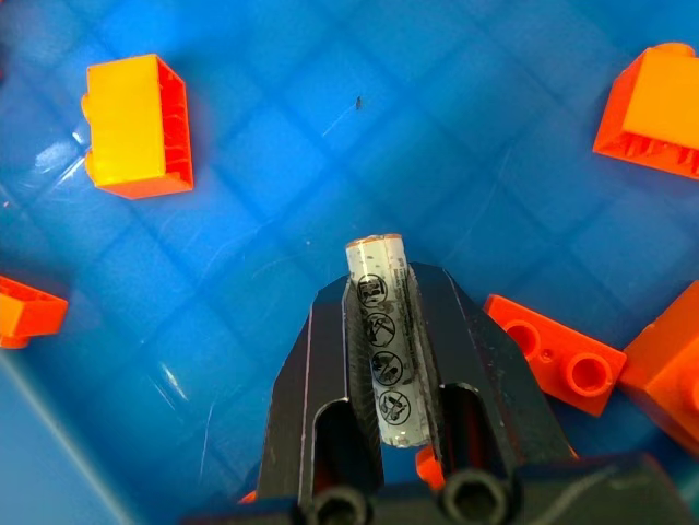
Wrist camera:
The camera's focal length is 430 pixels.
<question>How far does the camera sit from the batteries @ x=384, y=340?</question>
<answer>3.8 inches</answer>
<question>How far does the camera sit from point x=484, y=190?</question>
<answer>4.8 inches</answer>
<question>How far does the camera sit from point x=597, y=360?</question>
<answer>4.1 inches</answer>
